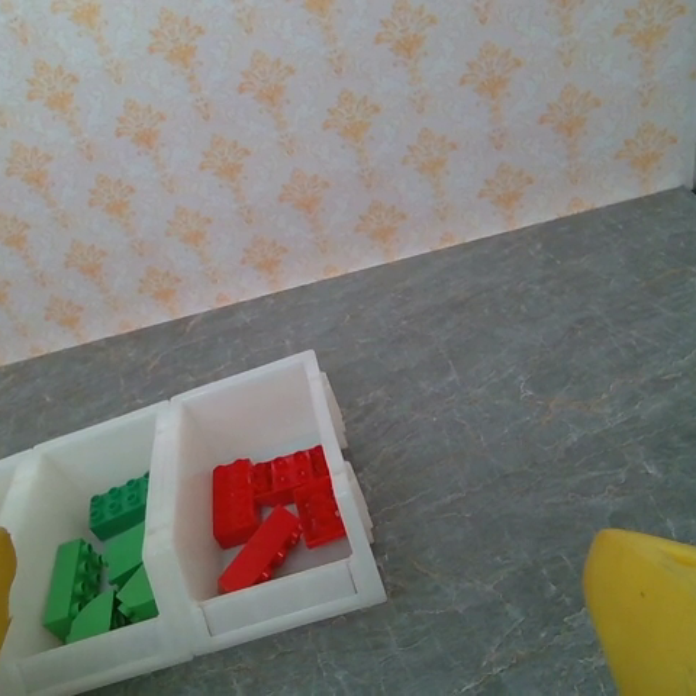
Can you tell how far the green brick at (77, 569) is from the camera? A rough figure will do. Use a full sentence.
The range from the camera to the green brick at (77, 569) is 16 in.
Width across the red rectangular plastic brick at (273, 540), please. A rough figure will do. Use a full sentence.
The span of the red rectangular plastic brick at (273, 540) from edge to edge is 1 in.
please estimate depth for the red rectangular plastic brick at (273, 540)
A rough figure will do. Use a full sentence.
The camera's distance to the red rectangular plastic brick at (273, 540) comes out to 15 in.
